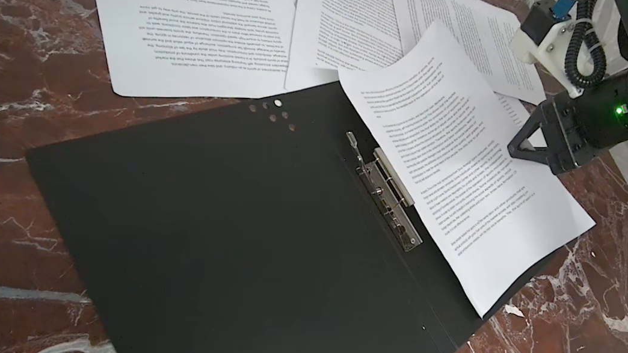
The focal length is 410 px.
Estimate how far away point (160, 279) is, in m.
0.310
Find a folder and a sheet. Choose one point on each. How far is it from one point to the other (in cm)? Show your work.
Folder: pixel (280, 316), depth ≈ 34.1 cm
Sheet: pixel (500, 213), depth ≈ 48.8 cm
Offset across the image ≈ 25.3 cm
Depth offset = 48.8 − 34.1 = 14.7 cm
Straight-line distance = √(offset across the image² + depth offset²) = √(25.3² + 14.7²) = 29.3 cm
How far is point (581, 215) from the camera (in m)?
0.542
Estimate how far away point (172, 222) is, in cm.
33.1
